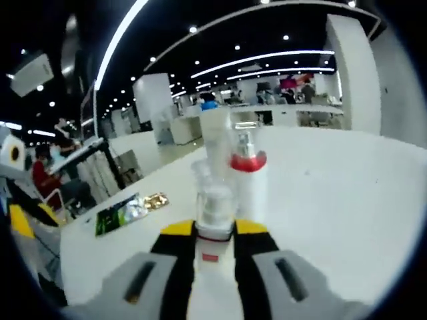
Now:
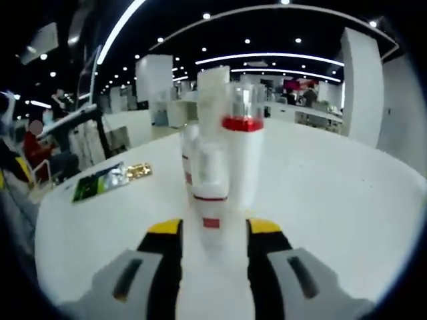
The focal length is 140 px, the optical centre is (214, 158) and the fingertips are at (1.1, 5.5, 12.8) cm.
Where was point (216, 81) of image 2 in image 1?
[219, 123]
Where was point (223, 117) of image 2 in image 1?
[229, 158]
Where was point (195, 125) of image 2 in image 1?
[205, 164]
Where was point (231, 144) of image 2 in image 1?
[239, 182]
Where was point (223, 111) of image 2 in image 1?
[229, 152]
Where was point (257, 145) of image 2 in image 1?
[263, 178]
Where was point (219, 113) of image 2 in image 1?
[225, 153]
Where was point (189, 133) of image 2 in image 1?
[199, 170]
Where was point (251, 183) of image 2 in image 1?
[260, 208]
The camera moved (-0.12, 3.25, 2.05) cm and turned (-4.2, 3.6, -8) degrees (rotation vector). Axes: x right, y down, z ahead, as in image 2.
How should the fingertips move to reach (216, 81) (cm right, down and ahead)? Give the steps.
Match in image 1: (219, 123)
Lens distortion: too large to triangulate
Estimated depth ≈ 13.5 cm
Right of the camera ≈ 0.2 cm
Down from the camera ≈ -8.4 cm
From the fingertips = (right, down, depth) - fingertips = (0.2, -8.4, 13.5) - (1.1, 5.5, 12.8) = (-0.9, -13.9, 0.7) cm
Would the fingertips close on that exact spot? no
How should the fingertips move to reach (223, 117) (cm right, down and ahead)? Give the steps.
Match in image 1: (229, 158)
Lens distortion: small
Corrected for the turn = (229, 158) rotated by (4.2, -3.6, 8) degrees = (221, 149)
Parallax in y = 149 - 117 = 32 px
Pixels from centre = 149 - 158 = -9 px
Depth = (focal length * move down - pixels from centre * move ahead) / parallax = (140 * 3.25 - (-9) * 2.05) / 32 = (455 - (-18.45)) / 32 = 473.45 / 32 = 14.8 cm
Right of the camera ≈ 1.0 cm
Down from the camera ≈ -4.5 cm
From the fingertips = (right, down, depth) - fingertips = (1.0, -4.5, 14.8) - (1.1, 5.5, 12.8) = (-0.1, -10.0, 2.0) cm
Would the fingertips close on that exact spot? no
